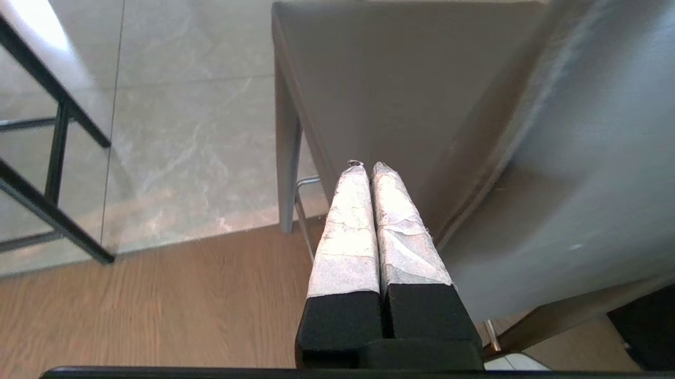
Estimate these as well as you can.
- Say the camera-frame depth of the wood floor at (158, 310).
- 29.2 inches.
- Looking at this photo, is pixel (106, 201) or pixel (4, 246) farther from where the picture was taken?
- Pixel (106, 201).
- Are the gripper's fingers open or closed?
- They are closed or nearly closed, lying side by side.
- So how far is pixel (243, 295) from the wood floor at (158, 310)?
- 7.1 inches.
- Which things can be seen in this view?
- A grey upholstered chair, thin black metal legs, a floor that is part tile and part wood, and the gripper's two fingers.
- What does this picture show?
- A gripper with two tape-wrapped fingers is held above a grey chair, with tile and wood flooring below and black metal legs off to the left.
